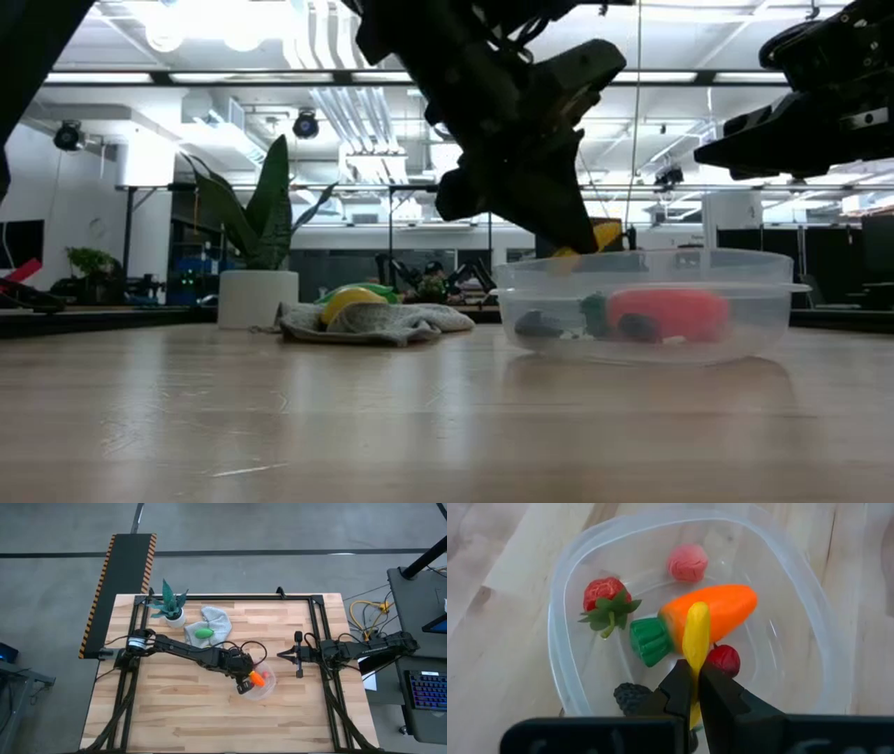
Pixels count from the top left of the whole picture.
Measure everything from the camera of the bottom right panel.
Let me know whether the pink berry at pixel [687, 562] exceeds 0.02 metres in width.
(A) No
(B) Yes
(B) Yes
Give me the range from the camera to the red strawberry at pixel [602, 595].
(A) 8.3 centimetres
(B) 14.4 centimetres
(B) 14.4 centimetres
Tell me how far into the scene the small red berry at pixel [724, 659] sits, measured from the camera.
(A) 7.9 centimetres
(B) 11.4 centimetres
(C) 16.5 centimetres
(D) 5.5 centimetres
(C) 16.5 centimetres
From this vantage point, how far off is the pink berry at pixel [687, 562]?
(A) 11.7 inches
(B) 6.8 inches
(B) 6.8 inches
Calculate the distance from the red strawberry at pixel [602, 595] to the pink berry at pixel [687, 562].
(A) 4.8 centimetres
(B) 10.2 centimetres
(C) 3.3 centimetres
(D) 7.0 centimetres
(D) 7.0 centimetres
